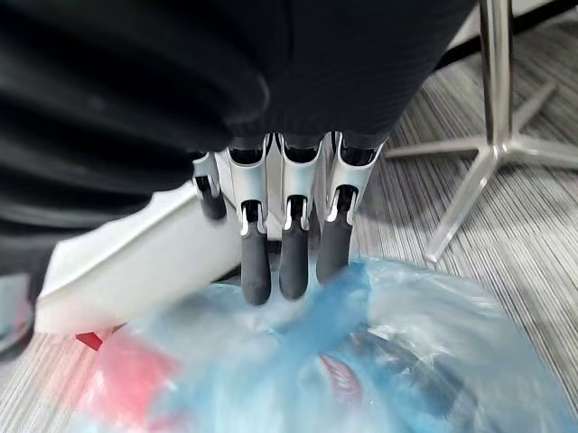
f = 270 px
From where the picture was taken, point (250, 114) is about 0.06 m away.
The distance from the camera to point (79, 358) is 0.76 m.
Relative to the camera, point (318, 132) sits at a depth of 0.07 m.
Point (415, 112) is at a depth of 0.63 m.
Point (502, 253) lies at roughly 0.36 m from the camera.
